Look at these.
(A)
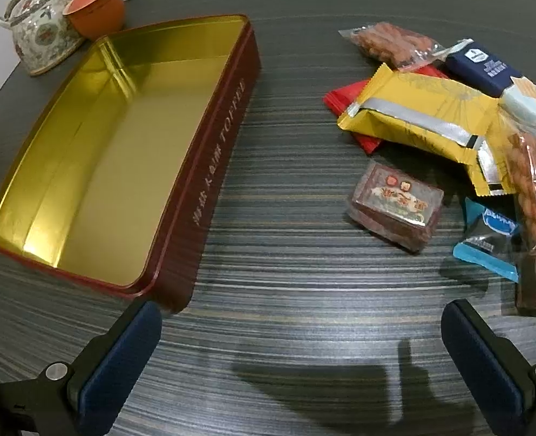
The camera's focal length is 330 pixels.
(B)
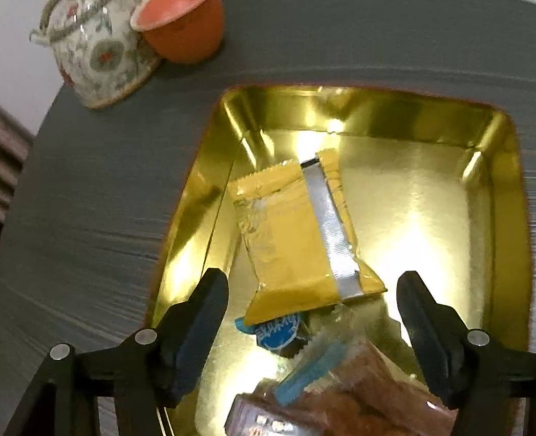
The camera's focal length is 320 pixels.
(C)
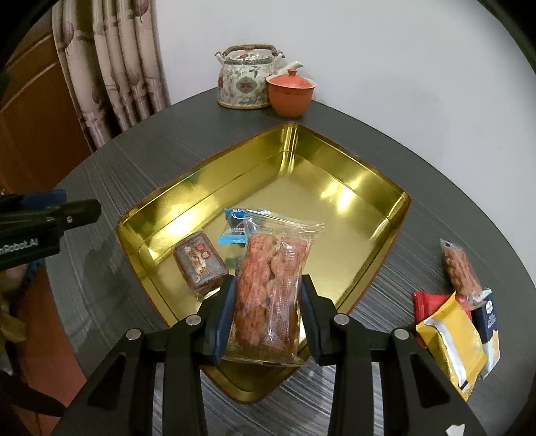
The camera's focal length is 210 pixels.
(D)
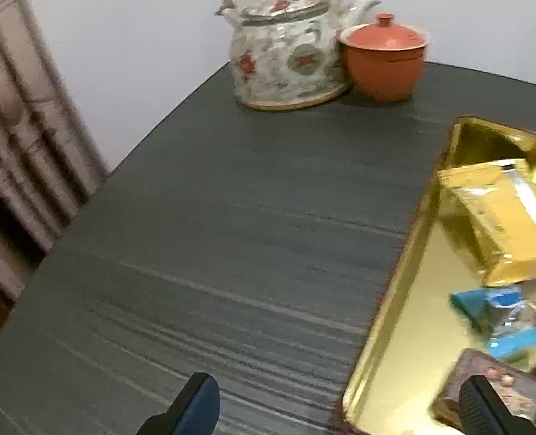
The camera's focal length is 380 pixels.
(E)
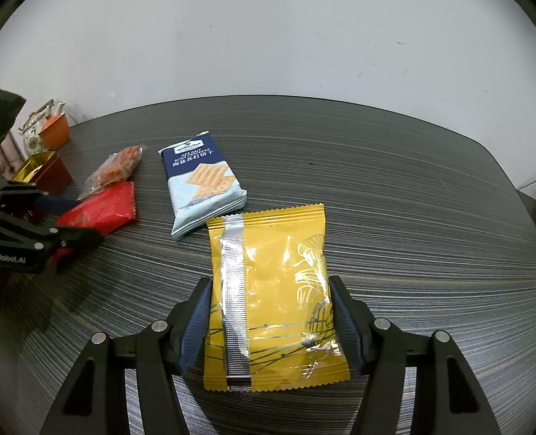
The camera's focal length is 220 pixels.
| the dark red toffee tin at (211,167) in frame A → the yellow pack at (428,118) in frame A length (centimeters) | 13.5 |
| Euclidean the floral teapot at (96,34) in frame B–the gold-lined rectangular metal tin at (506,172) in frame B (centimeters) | 33.3 |
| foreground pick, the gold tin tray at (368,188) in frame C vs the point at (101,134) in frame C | gold tin tray at (368,188) in frame C |
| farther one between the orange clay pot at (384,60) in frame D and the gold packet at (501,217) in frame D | orange clay pot |
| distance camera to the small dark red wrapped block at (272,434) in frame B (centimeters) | 12.9 |
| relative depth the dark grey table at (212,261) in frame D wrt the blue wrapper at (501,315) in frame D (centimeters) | 9.5 |
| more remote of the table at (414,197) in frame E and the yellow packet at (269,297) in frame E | table |
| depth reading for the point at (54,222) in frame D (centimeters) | 82.0 |
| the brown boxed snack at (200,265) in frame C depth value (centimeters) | 15.2 |
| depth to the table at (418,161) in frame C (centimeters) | 30.3 |
